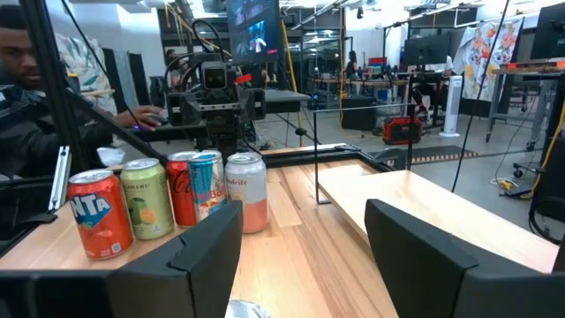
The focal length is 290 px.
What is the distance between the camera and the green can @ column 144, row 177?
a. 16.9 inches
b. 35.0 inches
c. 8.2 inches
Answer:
a. 16.9 inches
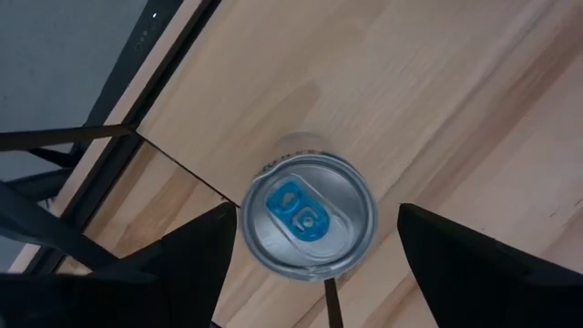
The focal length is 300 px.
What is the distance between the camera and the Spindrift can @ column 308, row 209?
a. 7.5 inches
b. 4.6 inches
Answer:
b. 4.6 inches
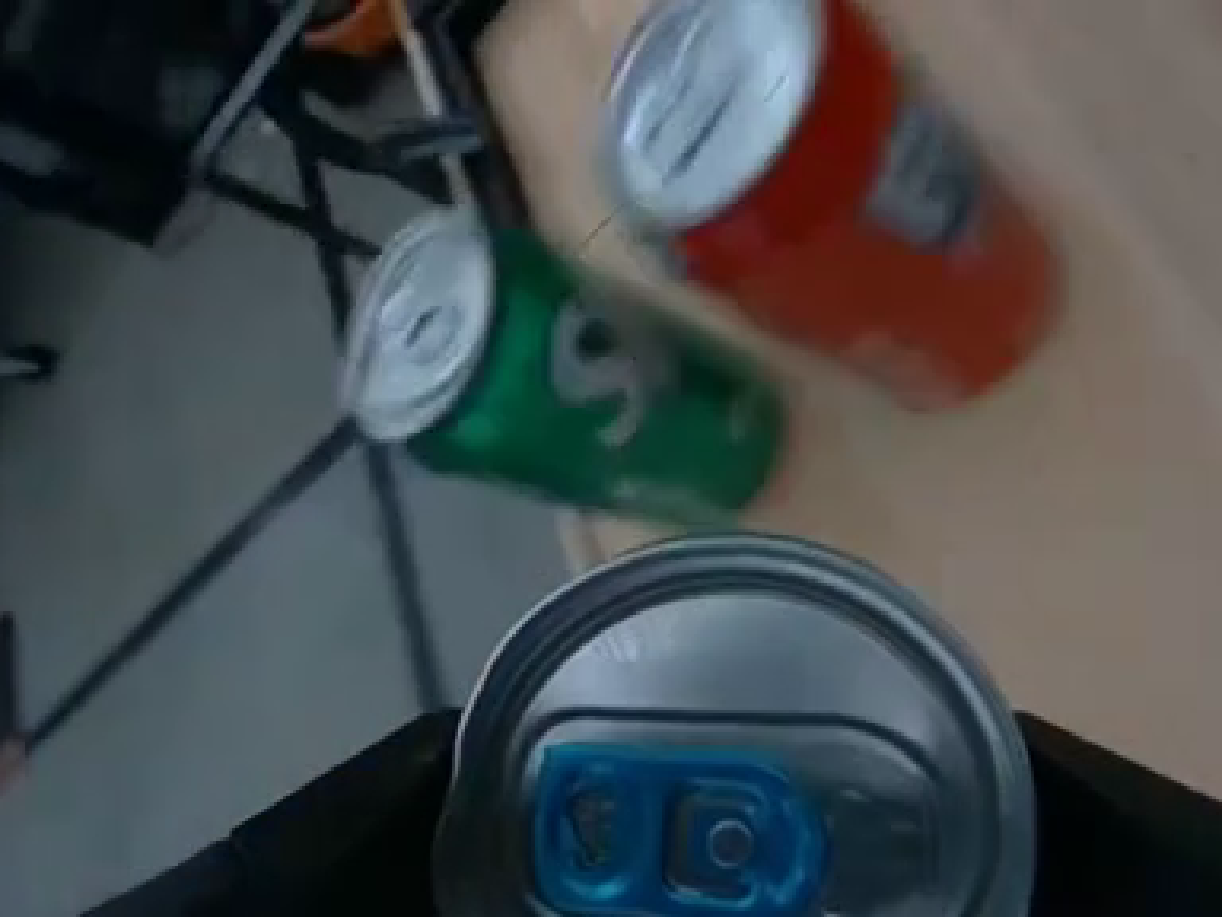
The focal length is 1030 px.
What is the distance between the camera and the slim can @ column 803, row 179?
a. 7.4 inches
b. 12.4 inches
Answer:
a. 7.4 inches
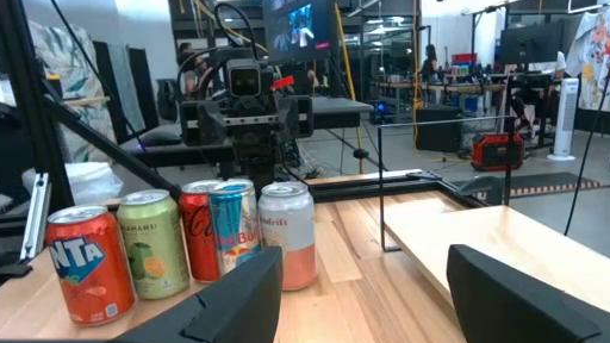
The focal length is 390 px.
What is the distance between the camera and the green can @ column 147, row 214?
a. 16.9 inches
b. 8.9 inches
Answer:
a. 16.9 inches
